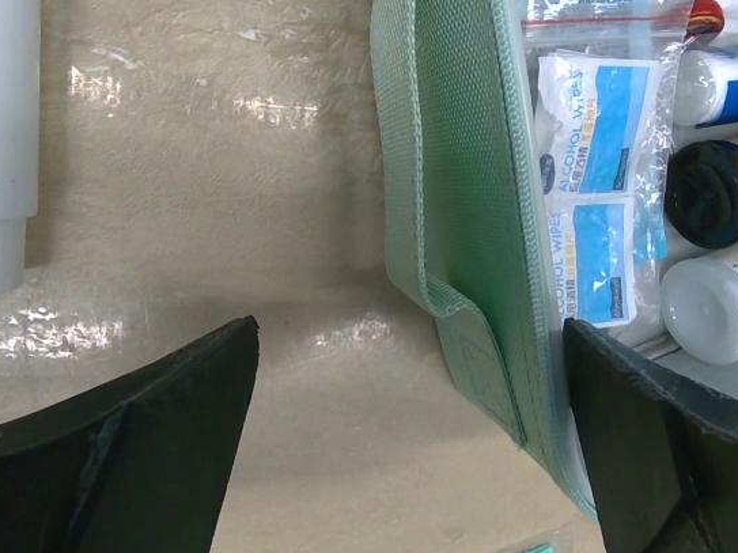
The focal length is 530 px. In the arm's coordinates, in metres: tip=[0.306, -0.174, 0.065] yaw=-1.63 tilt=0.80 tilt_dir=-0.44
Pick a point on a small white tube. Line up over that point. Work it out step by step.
Small white tube: pixel (15, 55)
Going straight down, the gripper lands at: (361, 293)
Offset right in the picture ≈ -0.093 m
Offset up in the picture ≈ 0.072 m
Picture right, in the arm's axes = (cos(yaw), sin(yaw)) = (cos(-1.63), sin(-1.63)) = (-0.059, -0.998)
Picture up, in the arm's axes = (-sin(yaw), cos(yaw)) = (0.998, -0.059)
Move = offset right · picture right + offset up · picture up = -0.093 · (-0.059, -0.998) + 0.072 · (0.998, -0.059) = (0.077, 0.089) m
New position = tip + move = (0.306, -0.174) + (0.077, 0.089) = (0.383, -0.085) m
Distance to move = √(0.077² + 0.089²) = 0.118 m
Lined up to begin with (within 0.02 m)? 0.118 ≥ 0.02, so no
